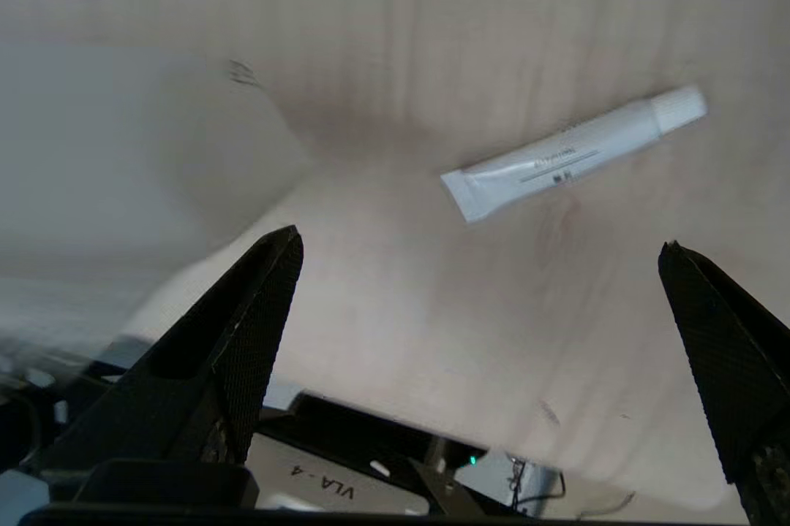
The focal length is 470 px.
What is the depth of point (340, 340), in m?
0.183
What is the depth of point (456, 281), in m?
0.165
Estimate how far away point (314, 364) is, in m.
0.190
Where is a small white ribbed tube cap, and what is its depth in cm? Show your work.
Position in the image: (679, 107)
Edges: (655, 116), (703, 97)
Size in pixels = √((703 - 655)² + (116 - 97)²) = 52 px
Physical size ≈ 1.3 cm
Distance from the camera = focal length · physical size / size in pixels = 470 · 1.3 / 52 = 11.8 cm
